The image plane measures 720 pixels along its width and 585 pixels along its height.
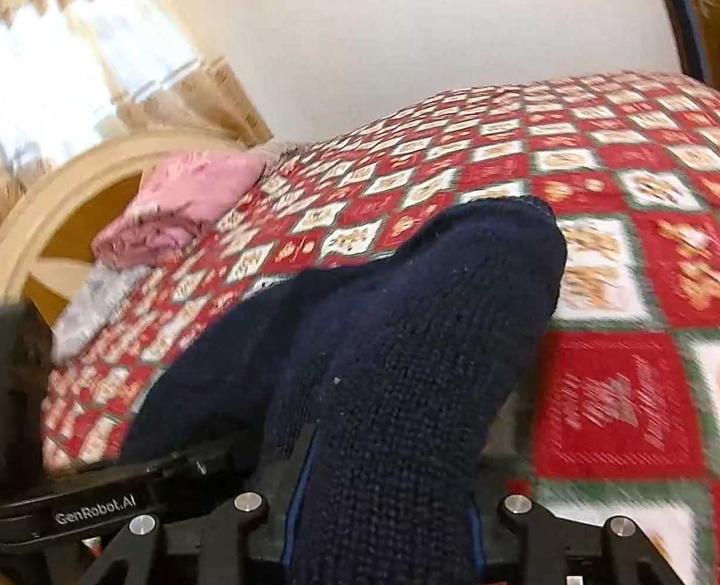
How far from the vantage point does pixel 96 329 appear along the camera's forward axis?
83.8 cm

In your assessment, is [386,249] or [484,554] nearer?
[484,554]

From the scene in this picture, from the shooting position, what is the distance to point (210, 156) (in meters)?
1.25

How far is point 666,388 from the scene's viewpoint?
0.456ft

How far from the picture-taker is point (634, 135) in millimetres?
387

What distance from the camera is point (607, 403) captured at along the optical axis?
153mm

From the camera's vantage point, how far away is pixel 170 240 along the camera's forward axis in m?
1.00

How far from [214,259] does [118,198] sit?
0.88m

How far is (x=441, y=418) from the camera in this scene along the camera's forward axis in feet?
0.29

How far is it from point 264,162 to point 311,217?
3.198 feet

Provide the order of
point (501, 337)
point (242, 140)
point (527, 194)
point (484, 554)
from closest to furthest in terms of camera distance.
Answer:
point (484, 554) < point (501, 337) < point (527, 194) < point (242, 140)

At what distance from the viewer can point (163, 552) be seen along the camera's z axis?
55 millimetres

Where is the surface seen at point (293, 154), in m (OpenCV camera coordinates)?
(-0.294, -0.616, 1.507)

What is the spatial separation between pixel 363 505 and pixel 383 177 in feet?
2.10

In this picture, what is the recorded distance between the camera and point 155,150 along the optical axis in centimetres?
133.9

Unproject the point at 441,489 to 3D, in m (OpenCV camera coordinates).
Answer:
(0.019, 0.045, 0.073)

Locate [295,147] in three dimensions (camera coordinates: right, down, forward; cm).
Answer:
(-29.2, -66.1, 153.9)

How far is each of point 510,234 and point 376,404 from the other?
4.47 inches

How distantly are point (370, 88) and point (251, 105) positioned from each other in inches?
27.24

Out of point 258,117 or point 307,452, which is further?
point 258,117

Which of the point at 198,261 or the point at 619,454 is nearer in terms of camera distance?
the point at 619,454

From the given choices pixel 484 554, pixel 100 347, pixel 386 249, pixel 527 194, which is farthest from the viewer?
pixel 100 347

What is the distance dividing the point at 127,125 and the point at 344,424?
1.75 metres
